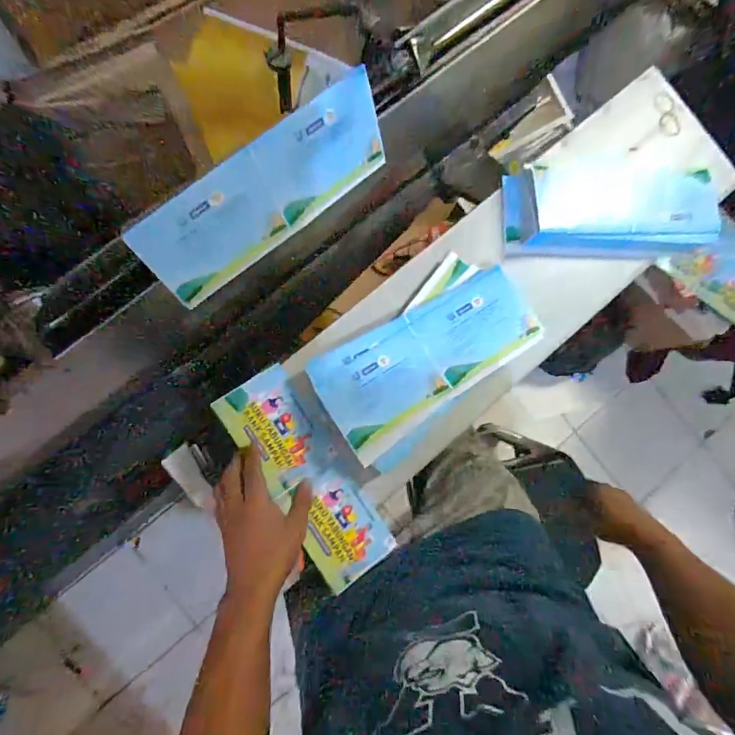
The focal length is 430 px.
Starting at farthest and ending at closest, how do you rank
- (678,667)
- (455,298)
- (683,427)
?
(683,427)
(455,298)
(678,667)

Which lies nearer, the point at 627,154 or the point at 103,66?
the point at 627,154

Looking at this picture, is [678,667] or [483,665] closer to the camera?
[483,665]

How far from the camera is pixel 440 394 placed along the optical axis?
22.45 inches

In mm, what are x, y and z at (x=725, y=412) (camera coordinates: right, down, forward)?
(1145, 148, 1417)

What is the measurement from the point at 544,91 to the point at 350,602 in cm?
149.8

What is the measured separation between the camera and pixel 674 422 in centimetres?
143.2

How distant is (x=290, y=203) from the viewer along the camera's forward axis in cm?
50.3

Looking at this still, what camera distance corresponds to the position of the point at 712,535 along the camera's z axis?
1.414 meters

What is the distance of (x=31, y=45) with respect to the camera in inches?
28.00

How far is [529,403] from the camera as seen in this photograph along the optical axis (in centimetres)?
133.1

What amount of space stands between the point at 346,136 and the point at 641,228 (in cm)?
52.9

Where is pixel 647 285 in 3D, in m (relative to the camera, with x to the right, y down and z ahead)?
(0.679, -0.198, 1.076)

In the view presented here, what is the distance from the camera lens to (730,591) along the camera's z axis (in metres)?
0.416

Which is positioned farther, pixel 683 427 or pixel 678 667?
pixel 683 427

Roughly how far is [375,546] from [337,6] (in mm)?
1031

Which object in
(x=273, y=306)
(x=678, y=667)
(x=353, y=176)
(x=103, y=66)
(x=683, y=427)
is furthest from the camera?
(x=683, y=427)

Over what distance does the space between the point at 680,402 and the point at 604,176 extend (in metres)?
1.014

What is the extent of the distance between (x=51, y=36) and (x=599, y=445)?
1.611 metres

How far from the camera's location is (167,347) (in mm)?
556

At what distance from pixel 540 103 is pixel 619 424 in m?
1.038

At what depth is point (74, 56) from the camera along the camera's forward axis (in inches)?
29.85

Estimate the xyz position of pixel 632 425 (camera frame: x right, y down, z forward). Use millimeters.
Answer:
(862, 193, 1430)
